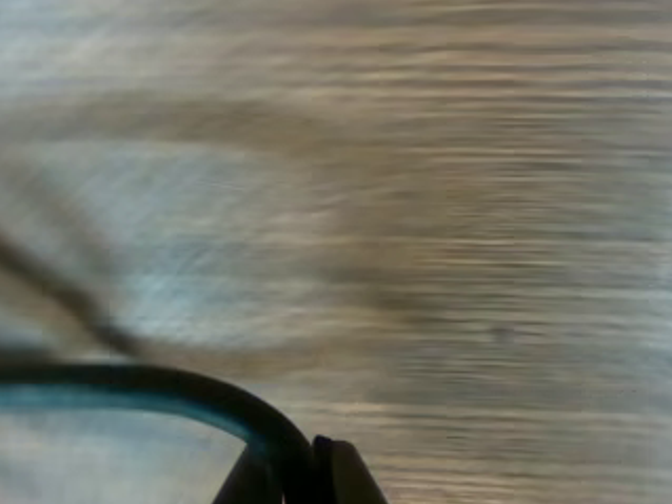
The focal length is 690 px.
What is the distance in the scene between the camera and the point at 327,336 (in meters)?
0.11

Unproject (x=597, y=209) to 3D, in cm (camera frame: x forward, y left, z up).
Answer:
(9.8, -3.7, 0.6)

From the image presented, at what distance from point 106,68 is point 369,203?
0.136 ft

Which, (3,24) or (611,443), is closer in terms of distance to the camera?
(3,24)

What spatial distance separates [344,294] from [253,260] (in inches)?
0.60

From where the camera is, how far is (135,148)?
3.86 inches

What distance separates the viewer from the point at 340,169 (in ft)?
0.32

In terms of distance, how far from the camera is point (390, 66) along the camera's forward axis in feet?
0.29

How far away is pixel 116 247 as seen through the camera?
10.7 centimetres

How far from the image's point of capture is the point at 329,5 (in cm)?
8.5

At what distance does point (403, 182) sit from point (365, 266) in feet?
0.05

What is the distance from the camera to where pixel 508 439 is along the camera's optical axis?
0.12m

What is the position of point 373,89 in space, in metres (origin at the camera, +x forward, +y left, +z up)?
(0.091, -0.005, 0.022)

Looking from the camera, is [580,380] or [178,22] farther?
[580,380]

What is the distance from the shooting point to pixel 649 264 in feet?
0.34

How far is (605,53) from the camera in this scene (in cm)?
8.6

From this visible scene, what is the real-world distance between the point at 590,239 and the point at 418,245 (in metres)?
0.03

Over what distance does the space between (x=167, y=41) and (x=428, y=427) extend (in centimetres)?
7.8

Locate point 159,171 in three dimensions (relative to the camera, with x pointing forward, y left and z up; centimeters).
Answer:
(10.0, 2.6, 1.2)

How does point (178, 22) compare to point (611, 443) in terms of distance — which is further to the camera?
point (611, 443)

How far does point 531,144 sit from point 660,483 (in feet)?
0.24
